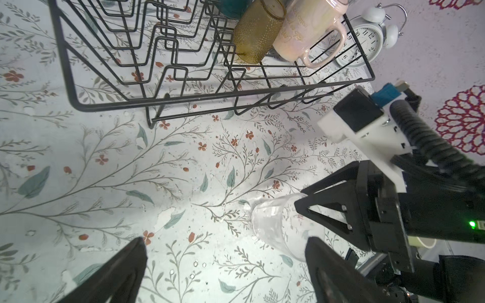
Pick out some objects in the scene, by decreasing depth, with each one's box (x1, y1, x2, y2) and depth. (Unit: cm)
1. white alarm clock: [335, 4, 407, 67]; 42.1 cm
2. pink ceramic mug: [273, 0, 348, 68]; 29.5 cm
3. amber glass cup: [233, 0, 286, 64]; 27.4 cm
4. black wire dish rack: [48, 0, 375, 128]; 26.7 cm

